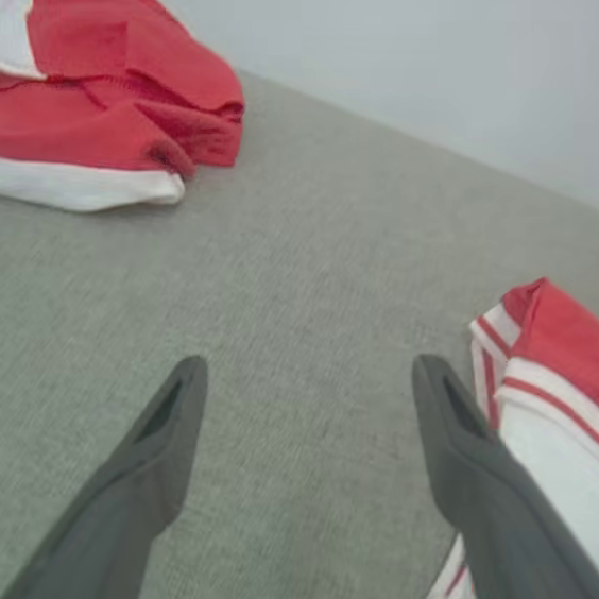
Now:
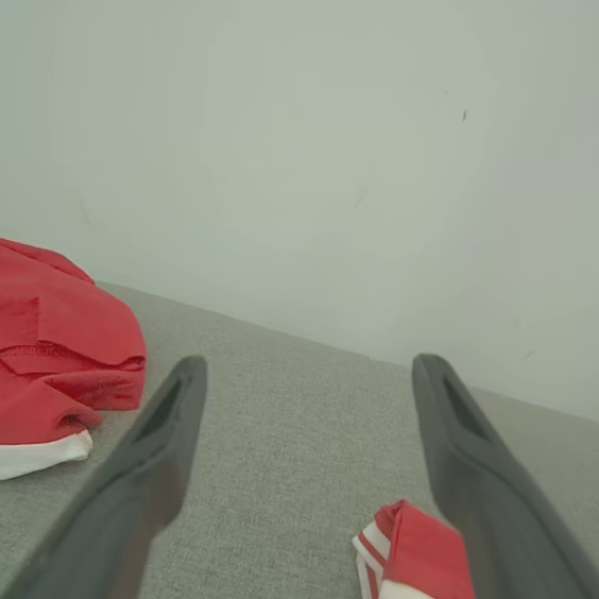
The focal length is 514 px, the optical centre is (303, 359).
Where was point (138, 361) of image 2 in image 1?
[235, 110]
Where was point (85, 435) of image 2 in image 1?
[177, 180]
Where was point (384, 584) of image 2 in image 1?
[512, 363]
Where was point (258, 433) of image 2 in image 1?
[366, 211]
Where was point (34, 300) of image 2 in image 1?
[122, 25]
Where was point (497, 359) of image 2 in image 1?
out of view
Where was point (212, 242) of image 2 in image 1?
[322, 21]
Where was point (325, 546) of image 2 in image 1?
[436, 328]
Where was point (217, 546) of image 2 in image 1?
[315, 309]
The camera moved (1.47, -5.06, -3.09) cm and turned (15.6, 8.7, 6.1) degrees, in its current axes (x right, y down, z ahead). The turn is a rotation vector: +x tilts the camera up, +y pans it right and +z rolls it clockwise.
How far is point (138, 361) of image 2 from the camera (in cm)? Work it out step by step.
Same point in image 1: (235, 110)
Lens distortion: small
Without the rotation = (235, 110) rotated by (-15.6, -8.7, -6.1) degrees = (145, 273)
Shift in y = 273 − 361 = -88 px
Pixels from centre = 273 − 359 = -86 px
Depth = (focal length × move down − pixels from centre × move ahead) / shift = (514 × (-5.06) − (-86) × (-3.09)) / (-88) = (-2600.84 − 265.74) / (-88) = -2866.58 / (-88) = 32.6 cm
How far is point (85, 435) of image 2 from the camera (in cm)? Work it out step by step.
Same point in image 1: (177, 180)
Lens distortion: small
Without the rotation = (177, 180) rotated by (-15.6, -8.7, -6.1) degrees = (88, 340)
Shift in y = 340 − 435 = -95 px
Pixels from centre = 340 − 359 = -19 px
Depth = (focal length × move down − pixels from centre × move ahead) / shift = (514 × (-5.06) − (-19) × (-3.09)) / (-95) = (-2600.84 − 58.71) / (-95) = -2659.55 / (-95) = 28.0 cm
